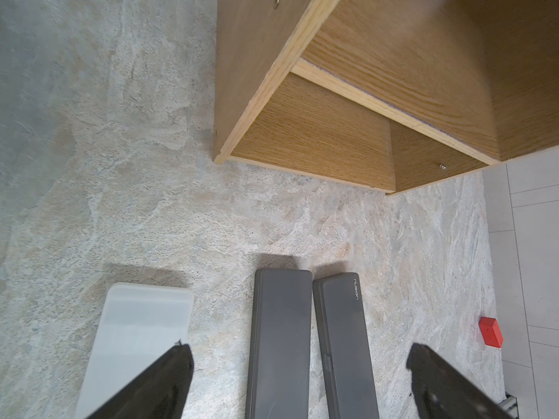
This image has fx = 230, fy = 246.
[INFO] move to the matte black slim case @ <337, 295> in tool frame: right 44 mm, down 139 mm, forward 168 mm
